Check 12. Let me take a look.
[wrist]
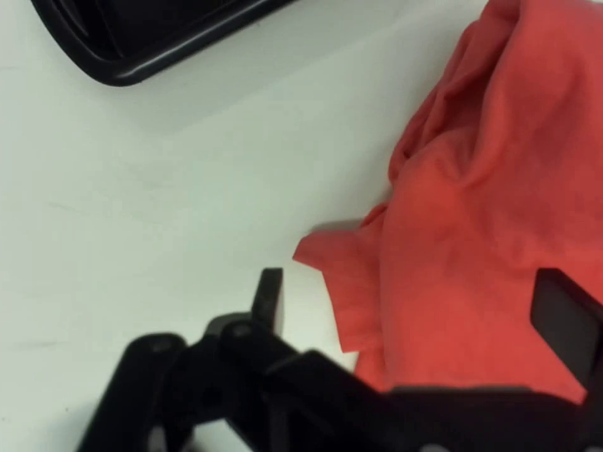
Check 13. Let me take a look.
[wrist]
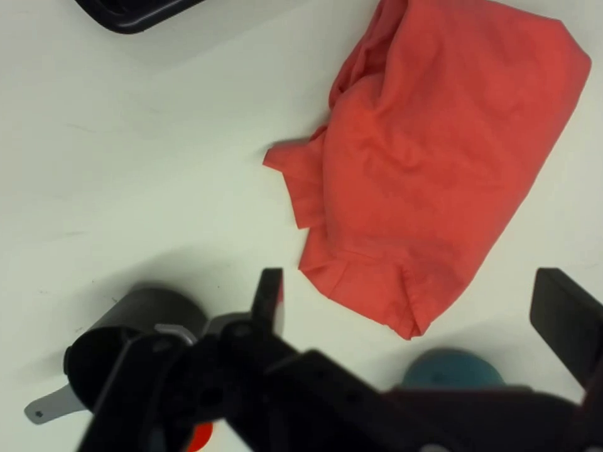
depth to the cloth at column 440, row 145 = 33.8cm
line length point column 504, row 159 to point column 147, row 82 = 30.2cm
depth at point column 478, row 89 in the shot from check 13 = 32.3cm
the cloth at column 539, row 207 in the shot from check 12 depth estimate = 21.3cm
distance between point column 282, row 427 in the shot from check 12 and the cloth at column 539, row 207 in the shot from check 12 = 17.1cm
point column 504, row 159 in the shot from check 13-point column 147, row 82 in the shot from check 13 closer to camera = point column 504, row 159 in the shot from check 13
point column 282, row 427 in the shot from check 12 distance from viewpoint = 9.8cm
